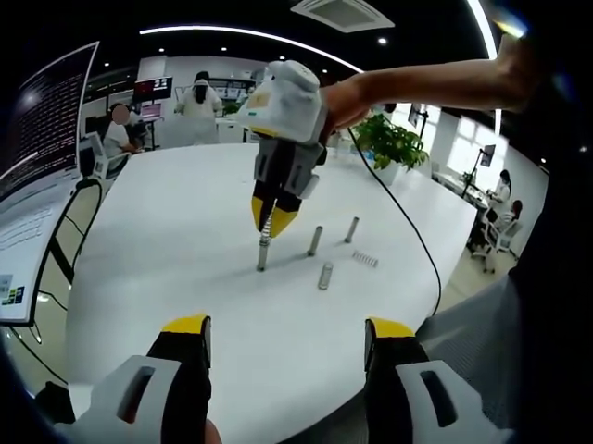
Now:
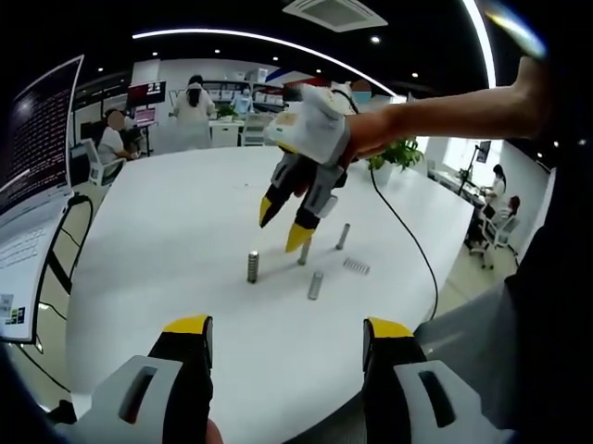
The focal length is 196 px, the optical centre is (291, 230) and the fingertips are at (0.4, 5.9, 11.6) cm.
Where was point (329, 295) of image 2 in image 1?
[337, 287]
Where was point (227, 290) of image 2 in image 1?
[231, 282]
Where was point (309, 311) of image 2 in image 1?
[317, 301]
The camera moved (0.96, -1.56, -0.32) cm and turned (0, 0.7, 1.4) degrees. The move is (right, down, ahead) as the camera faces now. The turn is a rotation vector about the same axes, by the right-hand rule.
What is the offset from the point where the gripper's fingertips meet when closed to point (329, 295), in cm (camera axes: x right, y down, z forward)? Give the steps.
In image 1: (337, 287)
Lens distortion: small
Corrected for the turn = (337, 287) rotated by (0, -0.7, -1.4) degrees = (336, 286)
Disparity in y = 286 - 295 = -9 px, too small to triangulate
Depth by eye ≈ 29.8 cm
Right of the camera ≈ 6.1 cm
Down from the camera ≈ 10.4 cm
From the fingertips = (right, down, depth) - fingertips = (6.1, 10.4, 29.8) - (0.4, 5.9, 11.6) = (5.7, 4.5, 18.2) cm
Is that point where the fingertips would close? no
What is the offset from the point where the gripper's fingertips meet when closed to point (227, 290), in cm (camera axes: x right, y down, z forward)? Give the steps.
In image 1: (231, 282)
Lens distortion: small
Corrected for the turn = (231, 282) rotated by (0, -0.7, -1.4) degrees = (230, 284)
Disparity in y = 284 - 290 = -6 px, too small to triangulate
Depth by eye ≈ 27.4 cm
Right of the camera ≈ -9.6 cm
Down from the camera ≈ 9.0 cm
From the fingertips = (right, down, depth) - fingertips = (-9.6, 9.0, 27.4) - (0.4, 5.9, 11.6) = (-10.0, 3.1, 15.8) cm
Is that point where the fingertips would close? no
